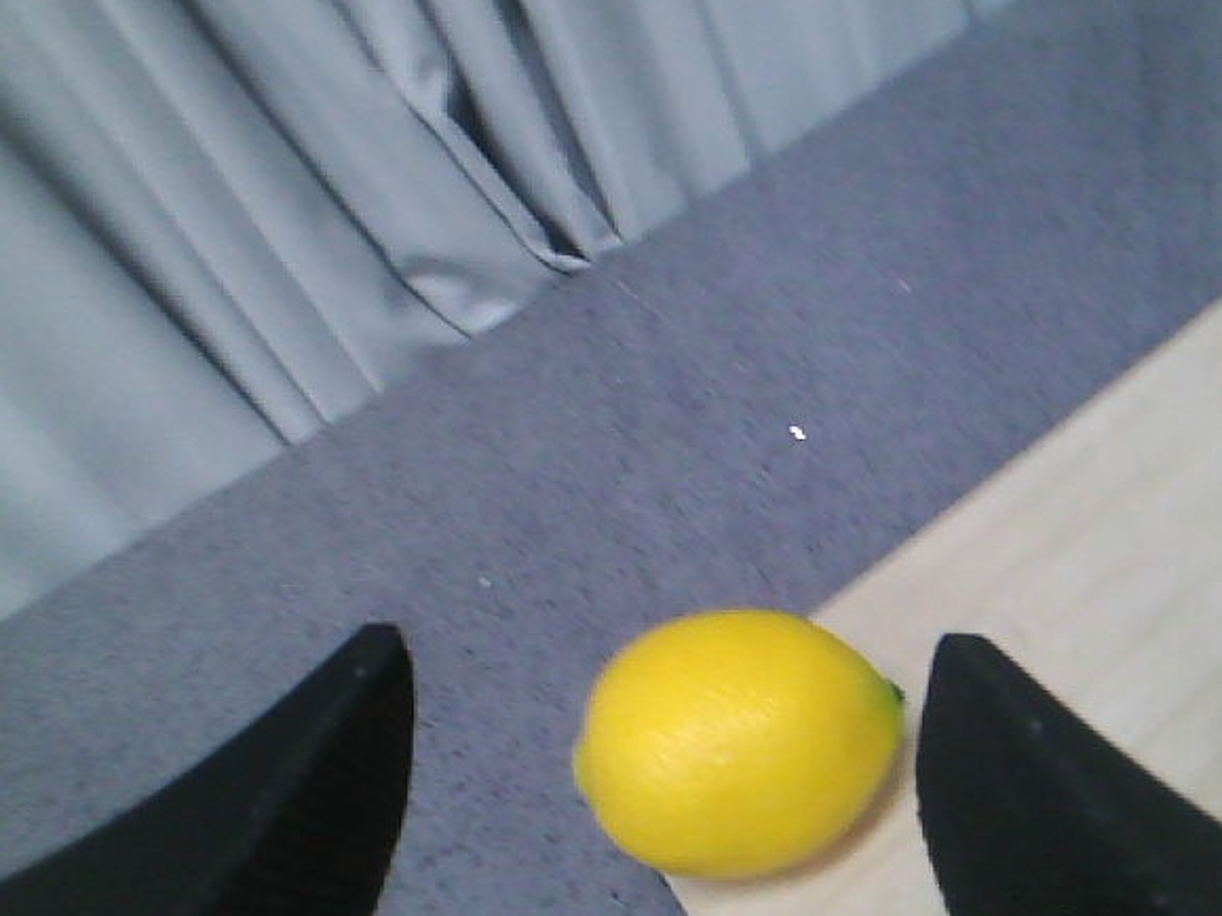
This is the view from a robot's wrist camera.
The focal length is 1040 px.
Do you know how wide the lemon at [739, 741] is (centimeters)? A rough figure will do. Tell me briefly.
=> To fit around the lemon at [739, 741], the fingers should spread 8 cm.
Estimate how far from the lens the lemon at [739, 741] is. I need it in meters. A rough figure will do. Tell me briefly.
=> Seen from the camera, the lemon at [739, 741] lies at a depth of 0.26 m.
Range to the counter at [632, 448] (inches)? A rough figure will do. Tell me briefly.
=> The counter at [632, 448] appears at a camera distance of 19 in.
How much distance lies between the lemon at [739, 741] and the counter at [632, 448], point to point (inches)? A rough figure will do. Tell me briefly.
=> distance from the lemon at [739, 741] to the counter at [632, 448] is roughly 10 in
